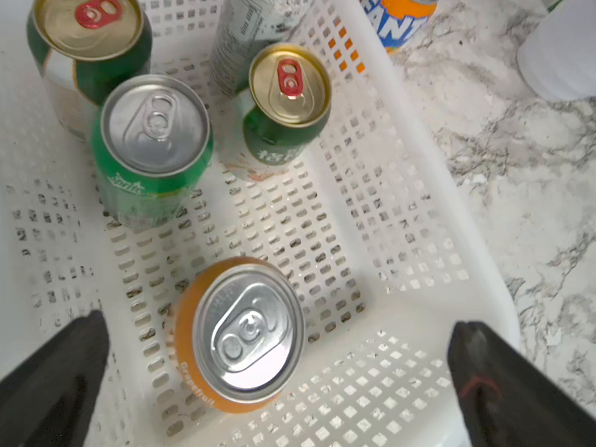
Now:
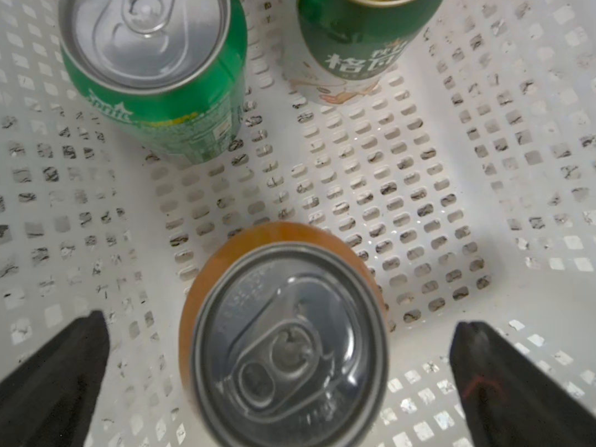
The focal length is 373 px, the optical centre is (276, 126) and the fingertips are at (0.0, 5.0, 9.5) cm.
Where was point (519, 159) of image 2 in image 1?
[376, 217]
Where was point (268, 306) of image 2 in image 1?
[237, 302]
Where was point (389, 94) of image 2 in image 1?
[294, 173]
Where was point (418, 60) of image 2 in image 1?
[313, 152]
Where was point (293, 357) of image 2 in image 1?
[252, 332]
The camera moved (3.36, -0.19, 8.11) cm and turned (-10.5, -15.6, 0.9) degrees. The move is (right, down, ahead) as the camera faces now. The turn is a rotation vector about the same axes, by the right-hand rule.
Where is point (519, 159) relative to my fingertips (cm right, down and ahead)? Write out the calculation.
In image 1: (376, 217)
Lens distortion: small
Corrected for the turn = (376, 217) rotated by (10.5, 15.6, -0.9) degrees = (493, 150)
Parallax in x = 493 - 519 = -26 px
Pixels from centre = 493 - 276 = 217 px
Depth = (focal length * move right - pixels from centre * move ahead) / parallax = (373 * 3.36 - 217 * 8.11) / (-26) = (1253.28 - 1759.87) / (-26) = -506.59 / (-26) = 19.5 cm
Right of the camera = (x - centre x) * depth / focal length = (519 - 276) * 19.5 / 373 = 12.7 cm
Down from the camera = (y - centre y) * depth / focal length = (159 - 126) * 19.5 / 373 = 1.7 cm
From the fingertips = (right, down, depth) - fingertips = (12.7, 1.7, 19.5) - (0.0, 5.0, 9.5) = (12.7, -3.3, 10.0) cm
If I closed now, would that point be between the fingertips? no
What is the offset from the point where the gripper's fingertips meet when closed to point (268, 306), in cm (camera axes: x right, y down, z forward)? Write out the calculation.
In image 1: (237, 302)
Lens distortion: small, but non-square pixels can throw off triangulation
Estimated depth: about 10.4 cm
Right of the camera: about -0.2 cm
Down from the camera: about 4.7 cm
From the fingertips = (right, down, depth) - fingertips = (-0.2, 4.7, 10.4) - (0.0, 5.0, 9.5) = (-0.2, -0.3, 0.9) cm
If I closed now, would that point be between the fingertips? maybe
